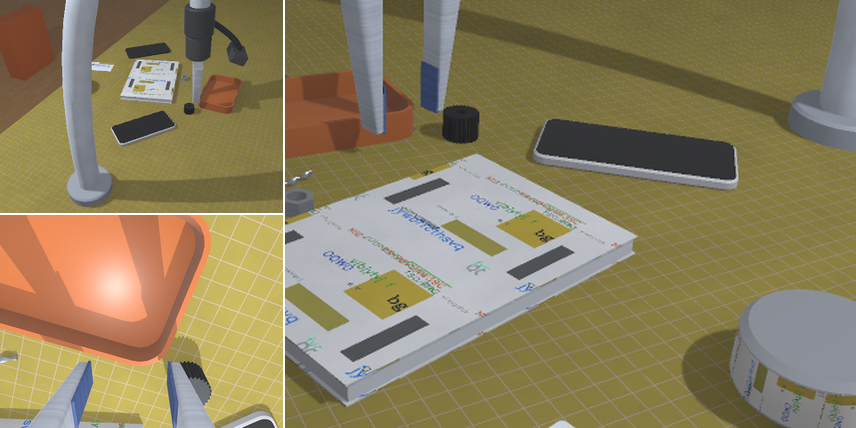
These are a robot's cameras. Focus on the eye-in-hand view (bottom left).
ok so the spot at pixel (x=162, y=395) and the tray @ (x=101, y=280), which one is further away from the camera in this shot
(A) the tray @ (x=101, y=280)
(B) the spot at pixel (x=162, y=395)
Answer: (B) the spot at pixel (x=162, y=395)
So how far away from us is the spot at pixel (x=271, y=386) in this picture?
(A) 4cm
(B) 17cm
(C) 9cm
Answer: (B) 17cm
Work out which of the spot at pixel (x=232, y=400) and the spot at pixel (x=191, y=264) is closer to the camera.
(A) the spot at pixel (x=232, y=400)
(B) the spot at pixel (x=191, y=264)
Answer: (B) the spot at pixel (x=191, y=264)
